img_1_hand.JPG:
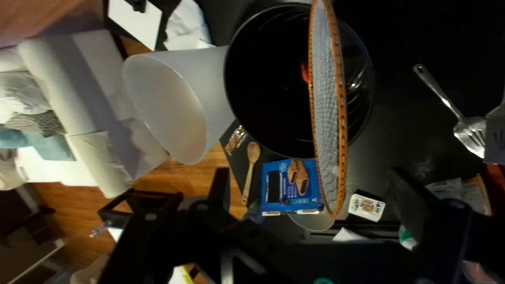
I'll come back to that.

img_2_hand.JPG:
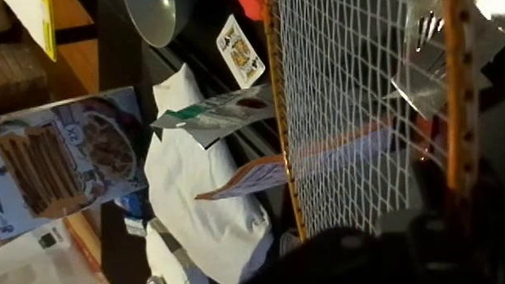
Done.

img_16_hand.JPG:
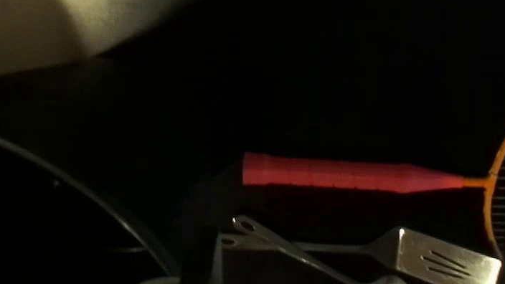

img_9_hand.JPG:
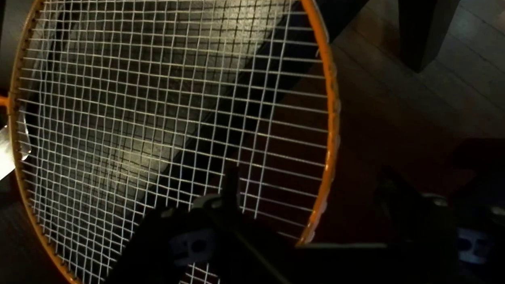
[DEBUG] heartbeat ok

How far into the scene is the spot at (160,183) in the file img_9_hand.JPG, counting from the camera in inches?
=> About 9 inches.
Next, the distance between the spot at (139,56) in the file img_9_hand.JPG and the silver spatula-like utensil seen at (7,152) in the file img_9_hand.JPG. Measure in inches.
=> Looks like 9 inches.
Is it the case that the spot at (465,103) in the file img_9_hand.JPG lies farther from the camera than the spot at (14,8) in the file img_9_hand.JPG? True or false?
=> True.
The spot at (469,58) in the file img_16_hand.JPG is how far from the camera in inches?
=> 18 inches.
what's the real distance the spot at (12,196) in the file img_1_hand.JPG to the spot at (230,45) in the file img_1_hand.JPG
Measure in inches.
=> My estimate is 255 inches.
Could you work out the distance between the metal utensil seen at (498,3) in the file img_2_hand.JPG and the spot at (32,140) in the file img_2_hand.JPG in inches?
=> Roughly 34 inches in a straight line.
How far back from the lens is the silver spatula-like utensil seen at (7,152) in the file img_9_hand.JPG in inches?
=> The depth is 13 inches.
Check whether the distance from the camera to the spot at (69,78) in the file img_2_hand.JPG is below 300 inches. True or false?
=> True.
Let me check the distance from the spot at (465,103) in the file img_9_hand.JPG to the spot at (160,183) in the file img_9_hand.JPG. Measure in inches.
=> About 32 inches, straight-line.
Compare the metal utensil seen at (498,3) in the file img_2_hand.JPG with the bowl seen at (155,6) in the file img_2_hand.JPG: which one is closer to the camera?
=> The metal utensil is nearer.
